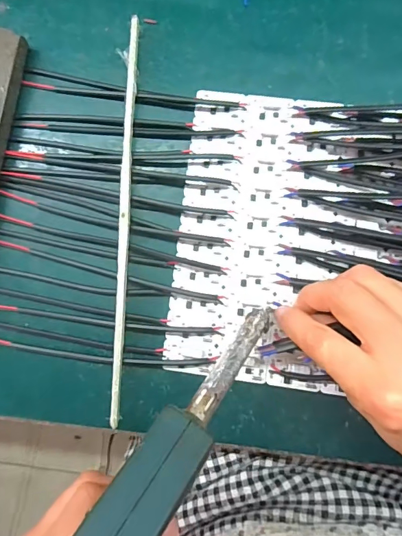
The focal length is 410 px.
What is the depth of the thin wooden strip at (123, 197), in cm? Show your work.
Endpoints: (133, 14), (115, 430)
Real size ≈ 28.9 cm
Size in pixels = √((133 − 115)² + (430 − 14)²) = 416 px
Depth = focal length × real size ÷ size in pixels = 410 × 28.9 ÷ 416 = 28.5 cm
